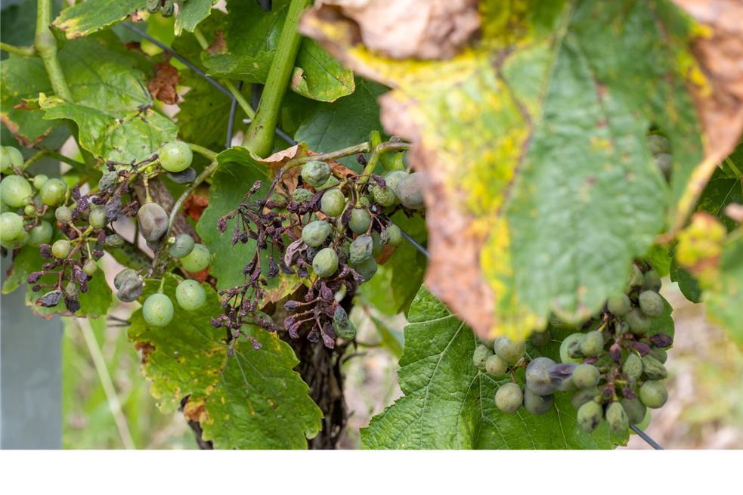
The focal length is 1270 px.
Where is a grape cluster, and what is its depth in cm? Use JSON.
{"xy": [317, 244], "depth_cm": 63.8}
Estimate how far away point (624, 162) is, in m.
0.517
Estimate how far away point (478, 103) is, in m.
0.517
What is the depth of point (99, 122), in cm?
75.1
